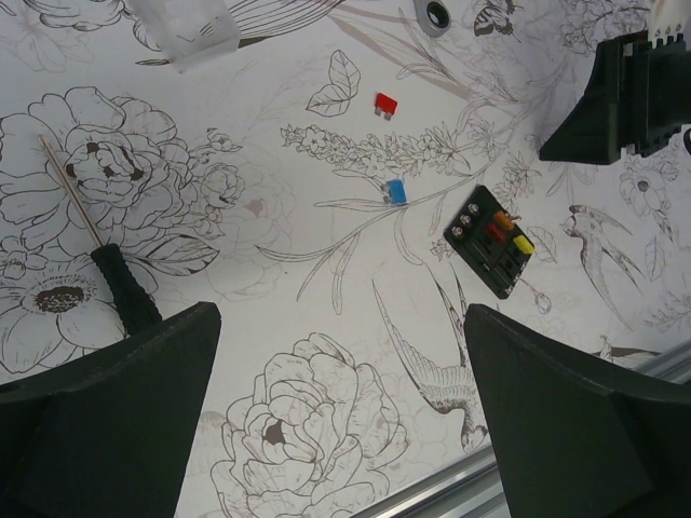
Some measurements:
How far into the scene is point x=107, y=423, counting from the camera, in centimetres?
8.2
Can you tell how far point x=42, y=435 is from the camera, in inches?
2.6
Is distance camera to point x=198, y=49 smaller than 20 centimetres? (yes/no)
no
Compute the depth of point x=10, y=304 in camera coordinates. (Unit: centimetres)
22.8
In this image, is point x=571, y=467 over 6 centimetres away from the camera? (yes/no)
yes
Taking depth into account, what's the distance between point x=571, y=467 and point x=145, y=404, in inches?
3.6
